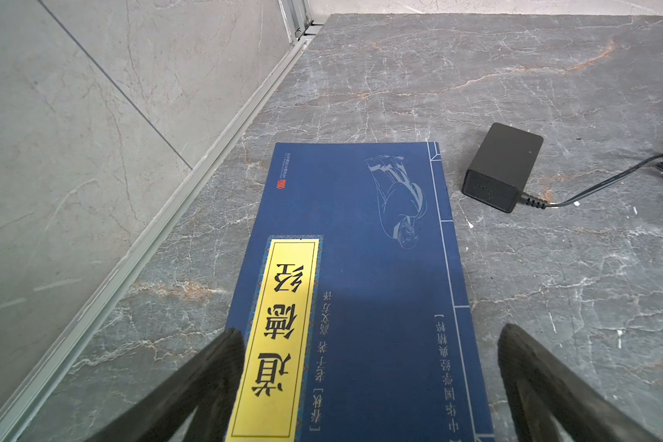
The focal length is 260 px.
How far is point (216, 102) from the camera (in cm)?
31.9
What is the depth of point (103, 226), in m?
0.23
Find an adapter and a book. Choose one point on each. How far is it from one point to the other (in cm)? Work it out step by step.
Adapter: at (501, 166), depth ≈ 16.5 cm
Book: at (362, 259), depth ≈ 15.5 cm
Gap in the image plane ≈ 10.3 cm
Depth gap = 16.5 − 15.5 = 1.0 cm
Straight-line distance = √(gap in the image plane² + depth gap²) = √(10.3² + 1.0²) = 10.3 cm
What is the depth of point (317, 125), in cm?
24.6
